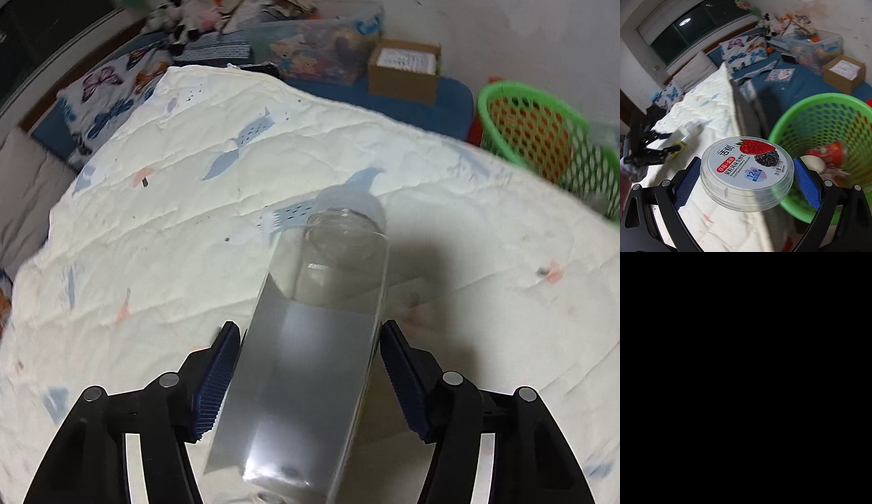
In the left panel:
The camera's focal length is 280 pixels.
The bed at 174,242 is how far from the camera (inches)? Just the number.
Answer: 7.5
The spot at pixel 166,233 is how far from the camera (inches)? Just the number.
Answer: 7.7
The spot at pixel 300,358 is how far from the camera (inches)? Just the number.
Answer: 4.0
